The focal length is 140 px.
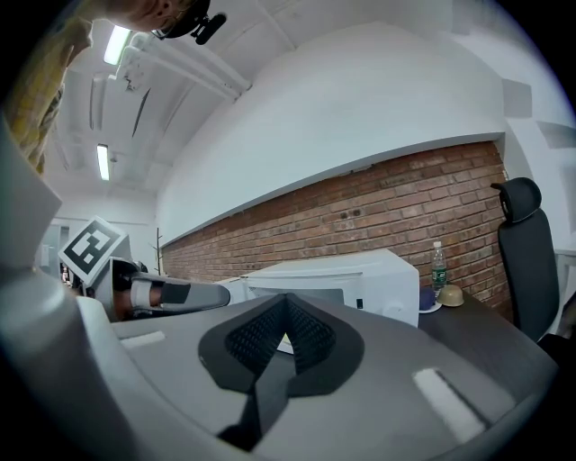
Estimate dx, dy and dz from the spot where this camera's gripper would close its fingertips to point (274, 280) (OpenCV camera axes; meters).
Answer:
(-0.030, 0.081, 0.232)

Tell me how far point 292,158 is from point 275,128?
0.315 m

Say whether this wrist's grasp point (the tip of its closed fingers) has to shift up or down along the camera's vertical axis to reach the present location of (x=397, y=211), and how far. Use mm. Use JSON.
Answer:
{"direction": "up", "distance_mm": 141}

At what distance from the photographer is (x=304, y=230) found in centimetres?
83.3

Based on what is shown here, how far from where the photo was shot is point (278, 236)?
935mm

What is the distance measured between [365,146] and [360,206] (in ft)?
1.000

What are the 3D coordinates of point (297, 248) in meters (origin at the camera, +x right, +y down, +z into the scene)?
(0.058, 0.129, 0.855)

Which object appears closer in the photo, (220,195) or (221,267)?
(220,195)

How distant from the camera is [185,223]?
154.4 centimetres

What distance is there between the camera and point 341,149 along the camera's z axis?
599 millimetres

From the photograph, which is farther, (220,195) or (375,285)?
(220,195)

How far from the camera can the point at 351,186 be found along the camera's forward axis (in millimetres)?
692

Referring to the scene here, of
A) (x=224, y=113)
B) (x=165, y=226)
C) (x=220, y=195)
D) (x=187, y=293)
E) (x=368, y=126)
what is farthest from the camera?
(x=165, y=226)

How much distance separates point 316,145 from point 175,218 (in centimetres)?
233.5

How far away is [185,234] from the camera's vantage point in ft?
5.361

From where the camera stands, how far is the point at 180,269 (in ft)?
6.691

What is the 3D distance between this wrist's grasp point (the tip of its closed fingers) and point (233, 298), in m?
0.323

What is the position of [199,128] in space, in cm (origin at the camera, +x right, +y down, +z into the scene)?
(-140.7, -158.8, 162.8)

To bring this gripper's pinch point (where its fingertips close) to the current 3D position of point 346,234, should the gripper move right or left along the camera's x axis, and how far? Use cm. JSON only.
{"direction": "right", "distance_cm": 32.0}

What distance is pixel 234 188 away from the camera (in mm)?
1005

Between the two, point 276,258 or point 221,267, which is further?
point 221,267

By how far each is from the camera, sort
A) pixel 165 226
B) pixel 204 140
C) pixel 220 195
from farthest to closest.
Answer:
pixel 165 226 → pixel 204 140 → pixel 220 195

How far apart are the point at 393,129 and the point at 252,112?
1.104m

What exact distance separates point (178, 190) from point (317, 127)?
2.249 meters

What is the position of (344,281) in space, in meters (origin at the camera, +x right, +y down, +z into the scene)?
(0.112, 0.105, 0.251)

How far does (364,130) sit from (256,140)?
74.6cm

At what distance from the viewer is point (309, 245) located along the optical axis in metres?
0.814
